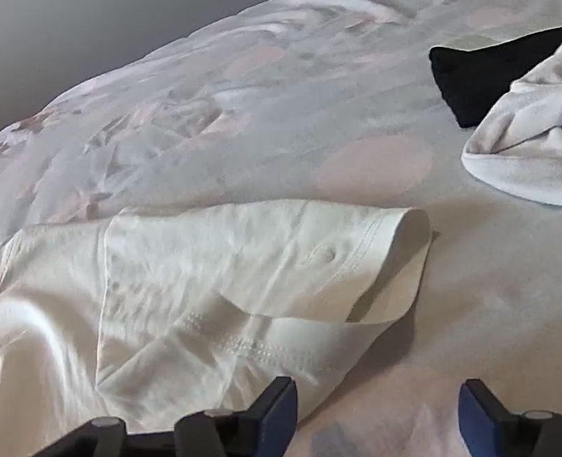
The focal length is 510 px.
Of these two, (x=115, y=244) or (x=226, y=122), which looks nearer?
(x=115, y=244)

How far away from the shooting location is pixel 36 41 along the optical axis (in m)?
1.611

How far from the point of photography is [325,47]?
21.03 inches

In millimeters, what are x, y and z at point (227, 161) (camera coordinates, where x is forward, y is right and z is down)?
(383, -40, -50)

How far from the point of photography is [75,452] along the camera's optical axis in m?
0.082

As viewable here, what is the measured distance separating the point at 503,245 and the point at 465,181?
5.7 centimetres

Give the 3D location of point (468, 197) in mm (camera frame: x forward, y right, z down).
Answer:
(247, 93, -16)

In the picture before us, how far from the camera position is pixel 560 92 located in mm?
258

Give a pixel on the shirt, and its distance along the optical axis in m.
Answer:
(43, 354), 0.278 m

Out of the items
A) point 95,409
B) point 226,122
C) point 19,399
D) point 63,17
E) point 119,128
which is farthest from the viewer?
point 63,17

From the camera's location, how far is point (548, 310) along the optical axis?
174 mm

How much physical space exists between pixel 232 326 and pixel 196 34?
3.009 ft

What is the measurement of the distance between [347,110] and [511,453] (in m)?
0.322

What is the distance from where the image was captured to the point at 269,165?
13.90 inches

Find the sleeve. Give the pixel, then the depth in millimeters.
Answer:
[278,257], 264 millimeters

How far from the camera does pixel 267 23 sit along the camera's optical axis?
2.545ft

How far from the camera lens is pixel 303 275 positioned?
0.245 meters

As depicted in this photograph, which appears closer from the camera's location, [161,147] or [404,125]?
[404,125]

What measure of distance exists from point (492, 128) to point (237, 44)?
0.536 m
